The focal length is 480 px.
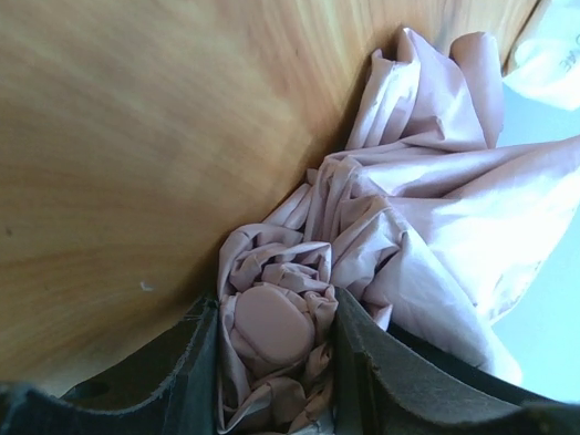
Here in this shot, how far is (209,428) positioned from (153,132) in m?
0.07

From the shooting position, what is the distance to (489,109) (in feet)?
0.73

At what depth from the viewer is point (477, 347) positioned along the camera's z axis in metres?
0.17

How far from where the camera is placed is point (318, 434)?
12.9 centimetres

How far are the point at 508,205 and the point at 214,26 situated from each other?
0.463ft

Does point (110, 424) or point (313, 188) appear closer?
point (110, 424)

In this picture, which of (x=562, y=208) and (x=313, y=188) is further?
(x=562, y=208)

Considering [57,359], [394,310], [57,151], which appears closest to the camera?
[57,151]

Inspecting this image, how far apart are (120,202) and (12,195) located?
0.02 m

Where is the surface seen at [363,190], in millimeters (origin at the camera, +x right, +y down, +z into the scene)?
(25, -9, 164)

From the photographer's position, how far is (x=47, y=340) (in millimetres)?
91

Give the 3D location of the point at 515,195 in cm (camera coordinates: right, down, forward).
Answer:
(8.7, -0.8, 18.6)

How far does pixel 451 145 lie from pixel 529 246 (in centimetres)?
5.6

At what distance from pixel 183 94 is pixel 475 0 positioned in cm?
25.2

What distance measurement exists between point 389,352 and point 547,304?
2.422ft

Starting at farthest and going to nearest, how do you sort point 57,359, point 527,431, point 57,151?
point 57,359, point 57,151, point 527,431

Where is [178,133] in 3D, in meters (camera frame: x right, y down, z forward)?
(-0.022, -0.017, 0.096)

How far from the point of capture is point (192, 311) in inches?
4.66

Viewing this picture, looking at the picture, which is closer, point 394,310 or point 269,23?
point 269,23

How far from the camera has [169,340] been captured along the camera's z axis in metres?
0.10

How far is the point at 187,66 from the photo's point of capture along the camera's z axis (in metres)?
0.09

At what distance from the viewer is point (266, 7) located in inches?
3.99

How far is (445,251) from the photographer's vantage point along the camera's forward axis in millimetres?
178
